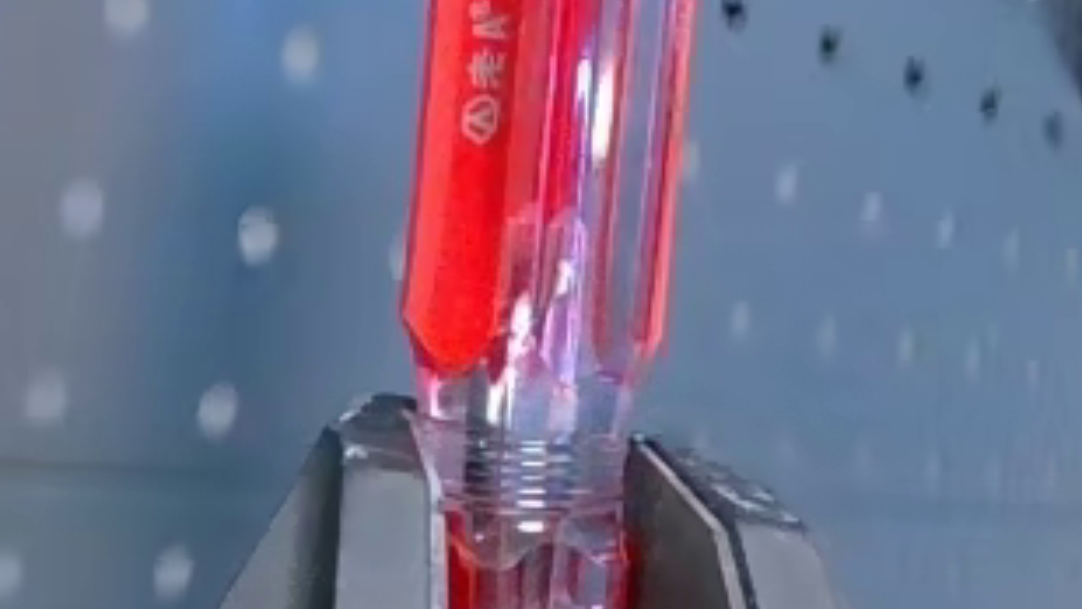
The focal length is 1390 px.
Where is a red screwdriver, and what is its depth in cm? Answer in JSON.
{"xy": [562, 40], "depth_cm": 16.7}
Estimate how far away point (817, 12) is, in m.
0.220
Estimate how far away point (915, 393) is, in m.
0.254
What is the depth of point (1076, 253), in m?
0.276
